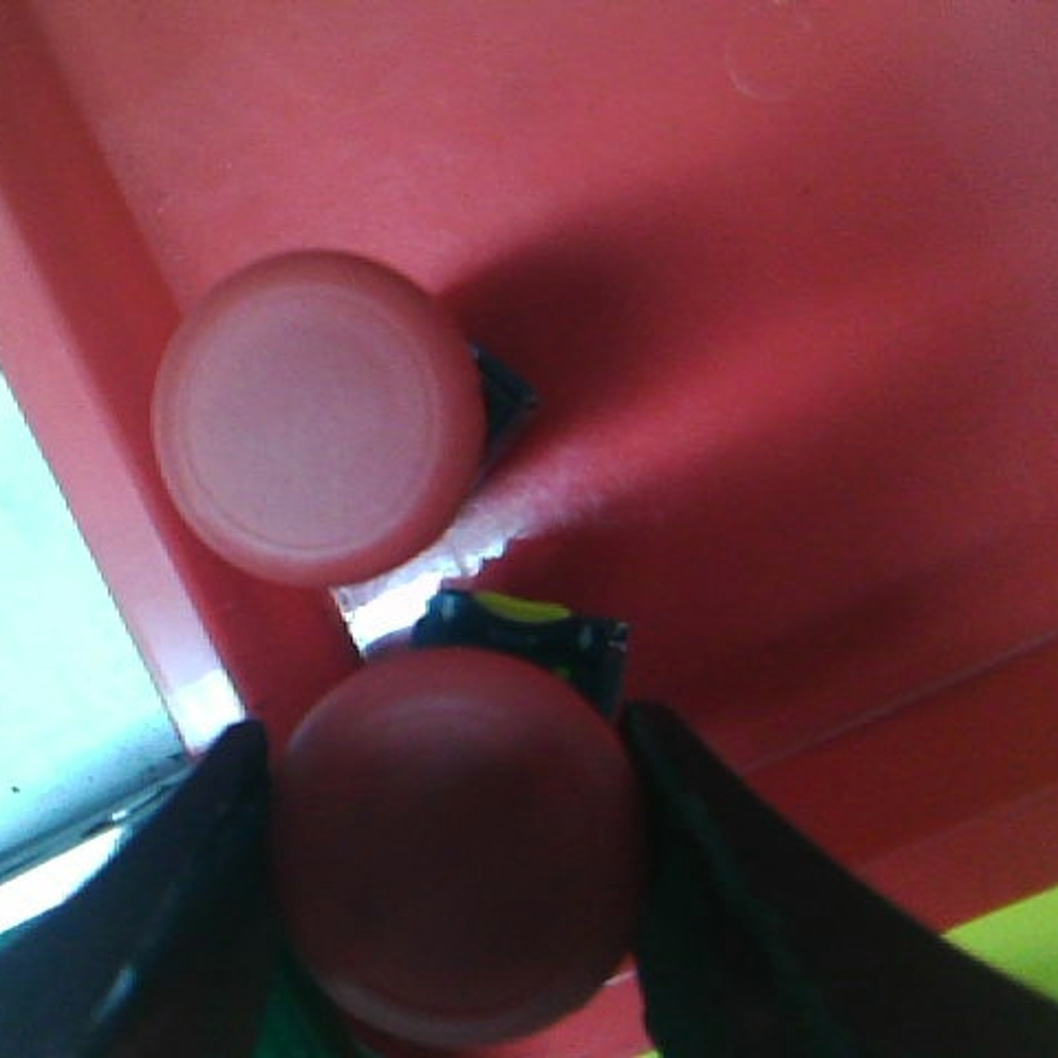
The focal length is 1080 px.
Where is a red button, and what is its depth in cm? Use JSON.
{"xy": [318, 397], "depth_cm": 12.2}
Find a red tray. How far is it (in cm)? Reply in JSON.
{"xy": [807, 258], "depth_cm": 18.8}
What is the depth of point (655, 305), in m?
0.192
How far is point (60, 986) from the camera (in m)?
0.067
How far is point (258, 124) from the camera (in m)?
0.202
